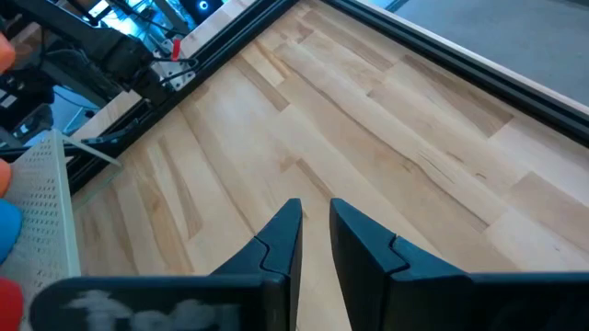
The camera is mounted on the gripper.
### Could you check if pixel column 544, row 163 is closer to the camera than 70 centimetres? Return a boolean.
true

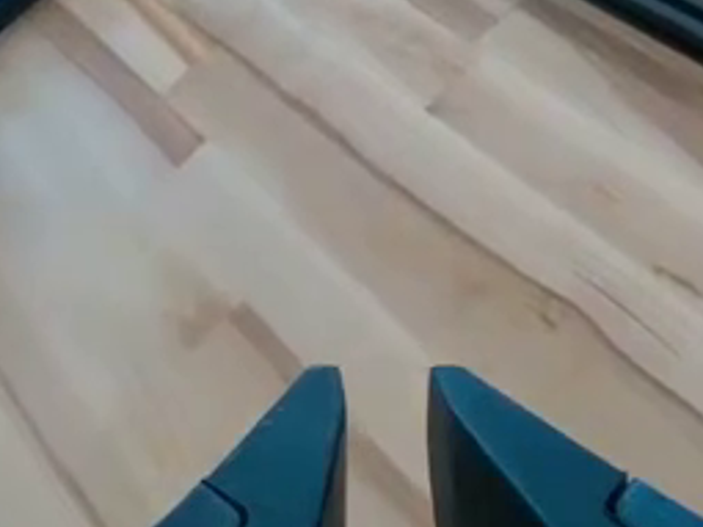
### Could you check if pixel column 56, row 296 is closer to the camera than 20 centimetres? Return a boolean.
false

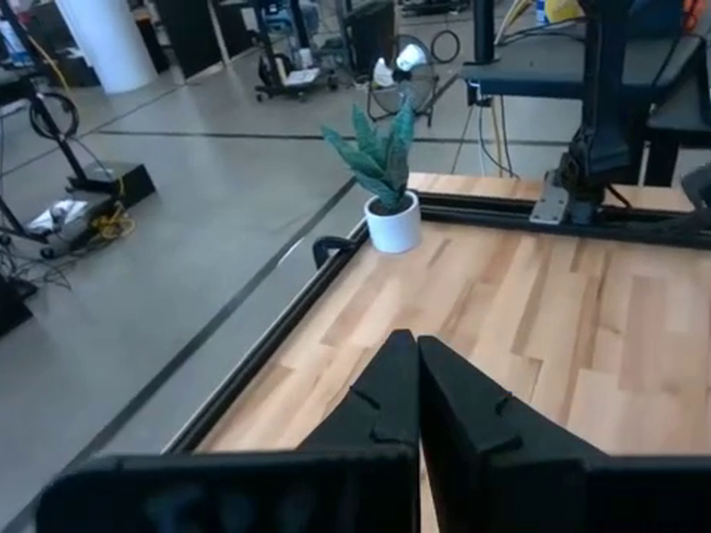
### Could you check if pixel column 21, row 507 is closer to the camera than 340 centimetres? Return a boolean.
true

